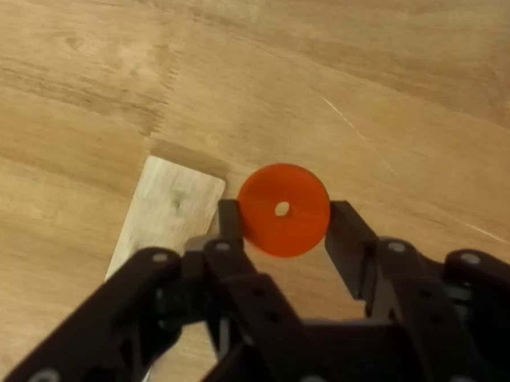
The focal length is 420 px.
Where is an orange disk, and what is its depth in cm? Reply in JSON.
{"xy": [285, 229], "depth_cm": 16.5}
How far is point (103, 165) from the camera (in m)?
0.276
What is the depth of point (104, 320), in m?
0.093
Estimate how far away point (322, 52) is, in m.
0.262
